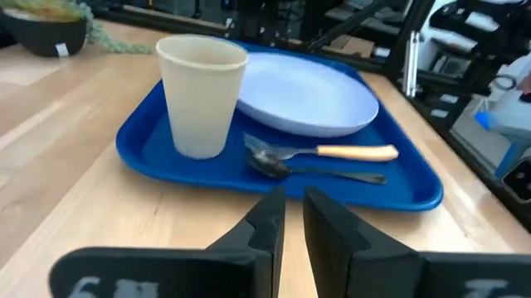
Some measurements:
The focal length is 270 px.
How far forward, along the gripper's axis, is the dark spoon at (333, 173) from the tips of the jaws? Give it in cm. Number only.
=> 18.9
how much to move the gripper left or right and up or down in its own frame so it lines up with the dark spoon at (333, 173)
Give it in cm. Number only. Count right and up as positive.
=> 6.5, -7.5
